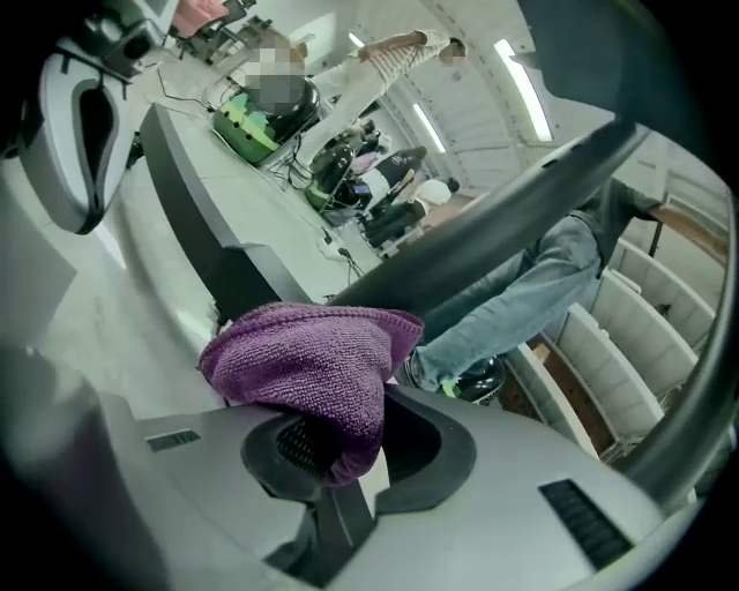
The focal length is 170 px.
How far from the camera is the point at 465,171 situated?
352.3 cm

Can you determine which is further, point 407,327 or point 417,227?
point 417,227

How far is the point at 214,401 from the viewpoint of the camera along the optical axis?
137 millimetres

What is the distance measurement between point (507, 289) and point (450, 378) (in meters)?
0.369

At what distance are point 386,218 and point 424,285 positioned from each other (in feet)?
8.078

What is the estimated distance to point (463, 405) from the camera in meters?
0.066

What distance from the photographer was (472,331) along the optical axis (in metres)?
0.498

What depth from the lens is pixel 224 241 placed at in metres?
0.124

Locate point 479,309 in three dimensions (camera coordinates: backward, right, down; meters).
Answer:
(-0.518, 0.379, 0.046)

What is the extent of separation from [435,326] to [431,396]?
696 millimetres

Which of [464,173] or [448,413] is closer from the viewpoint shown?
[448,413]

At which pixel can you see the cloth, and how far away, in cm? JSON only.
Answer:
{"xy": [318, 371], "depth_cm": 7.4}

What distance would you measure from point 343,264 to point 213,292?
0.726m

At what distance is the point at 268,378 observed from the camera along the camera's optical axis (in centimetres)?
7.1

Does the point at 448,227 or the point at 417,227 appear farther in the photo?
the point at 417,227

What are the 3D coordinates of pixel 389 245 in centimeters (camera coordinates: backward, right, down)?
(-255.2, 37.0, -75.9)

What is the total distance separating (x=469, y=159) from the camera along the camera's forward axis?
3.125 meters

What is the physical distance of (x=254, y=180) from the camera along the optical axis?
0.509 meters

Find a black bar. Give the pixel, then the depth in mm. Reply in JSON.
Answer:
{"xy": [221, 271], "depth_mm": 124}
